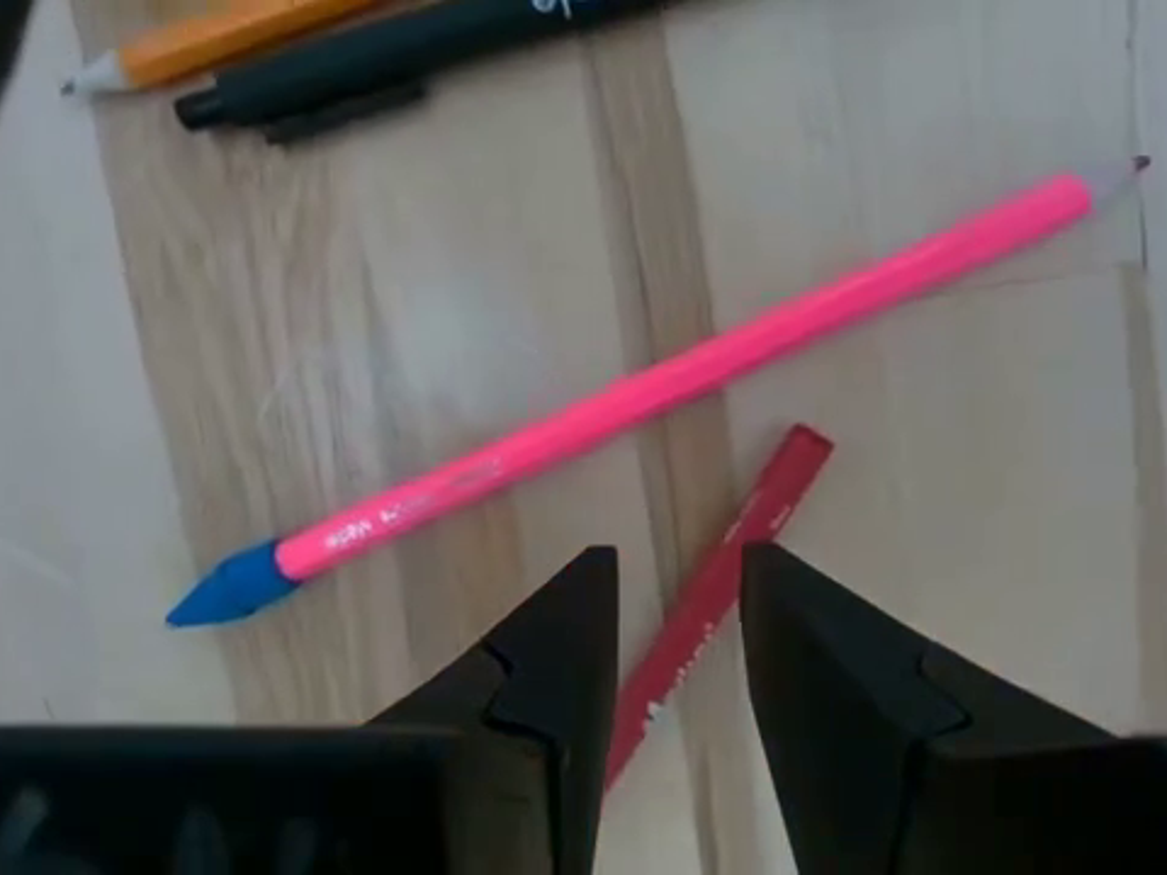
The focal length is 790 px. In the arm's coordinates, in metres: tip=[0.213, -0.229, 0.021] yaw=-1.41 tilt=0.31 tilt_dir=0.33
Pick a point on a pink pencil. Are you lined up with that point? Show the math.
Pink pencil: pixel (655, 392)
Spot straight below the gripper: (676, 543)
Gap right in the image ≈ -0.004 m
Gap up in the image ≈ 0.027 m
Image right, in the arm's axes = (cos(yaw), sin(yaw)) = (cos(-1.41), sin(-1.41)) = (0.160, -0.987)
Image up, in the arm's axes = (-sin(yaw), cos(yaw)) = (0.987, 0.160)
Move = gap right * image right + gap up * image up = -0.004 * (0.160, -0.987) + 0.027 * (0.987, 0.160) = (0.026, 0.008) m
Target = tip + move = (0.213, -0.229) + (0.026, 0.008) = (0.239, -0.221) m
Distance to move = sqrt(0.026^2 + 0.008^2) = 0.027 m
Lined up (within 0.02 m)? 0.027 >= 0.02, so no
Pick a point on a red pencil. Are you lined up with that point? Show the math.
Red pencil: pixel (774, 497)
Spot straight below the gripper: (676, 543)
Gap right in the image ≈ 0.017 m
Gap up in the image ≈ 0.008 m
Image right, in the arm's axes = (cos(yaw), sin(yaw)) = (cos(-1.41), sin(-1.41)) = (0.160, -0.987)
Image up, in the arm's axes = (-sin(yaw), cos(yaw)) = (0.987, 0.160)
Move = gap right * image right + gap up * image up = 0.017 * (0.160, -0.987) + 0.008 * (0.987, 0.160) = (0.011, -0.015) m
Target = tip + move = (0.213, -0.229) + (0.011, -0.015) = (0.224, -0.244) m
Distance to move = sqrt(0.011^2 + (-0.015)^2) = 0.019 m
Lined up (within 0.02 m)? 0.019 < 0.02, so yes
